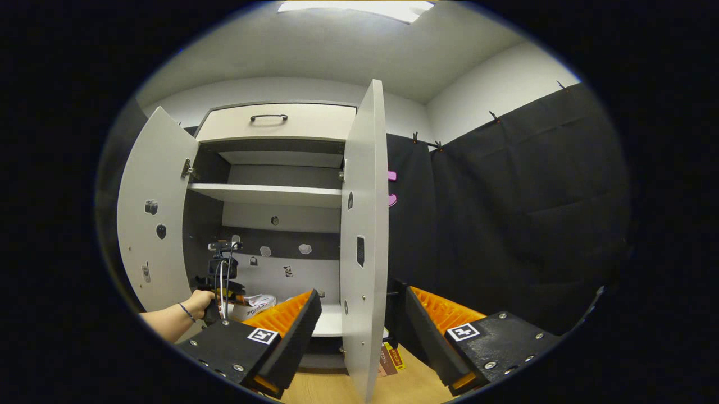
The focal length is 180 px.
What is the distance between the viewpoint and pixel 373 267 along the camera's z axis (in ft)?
0.594

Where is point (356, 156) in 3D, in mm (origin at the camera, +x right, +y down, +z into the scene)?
(-6, -100, 303)

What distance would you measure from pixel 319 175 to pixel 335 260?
15.73 inches

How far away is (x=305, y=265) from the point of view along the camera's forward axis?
0.669 m

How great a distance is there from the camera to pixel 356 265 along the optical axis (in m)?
0.257

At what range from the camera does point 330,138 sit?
47.5cm

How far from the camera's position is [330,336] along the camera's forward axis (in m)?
0.398

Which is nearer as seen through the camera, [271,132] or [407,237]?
[271,132]

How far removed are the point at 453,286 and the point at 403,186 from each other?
2.247ft

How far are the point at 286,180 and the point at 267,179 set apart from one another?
87mm

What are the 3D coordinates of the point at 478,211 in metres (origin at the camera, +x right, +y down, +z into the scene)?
(0.585, 0.030, 0.749)

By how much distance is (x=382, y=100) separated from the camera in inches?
8.63

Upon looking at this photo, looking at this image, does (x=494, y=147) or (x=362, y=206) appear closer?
(x=362, y=206)

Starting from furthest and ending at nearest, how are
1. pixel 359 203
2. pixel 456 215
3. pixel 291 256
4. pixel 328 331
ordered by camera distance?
1. pixel 456 215
2. pixel 291 256
3. pixel 328 331
4. pixel 359 203

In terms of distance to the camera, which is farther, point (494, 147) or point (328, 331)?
point (494, 147)

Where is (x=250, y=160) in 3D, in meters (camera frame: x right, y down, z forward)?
(-0.447, -0.211, 0.609)

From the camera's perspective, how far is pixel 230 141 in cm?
41.5

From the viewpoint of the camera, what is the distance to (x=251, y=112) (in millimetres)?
430

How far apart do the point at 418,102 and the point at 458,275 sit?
2303mm

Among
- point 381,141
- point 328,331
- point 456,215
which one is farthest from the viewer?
point 456,215

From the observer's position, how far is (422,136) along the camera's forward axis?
1.761 m

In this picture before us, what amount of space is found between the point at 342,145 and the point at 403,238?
61.4 cm

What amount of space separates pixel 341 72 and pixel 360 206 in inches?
85.55
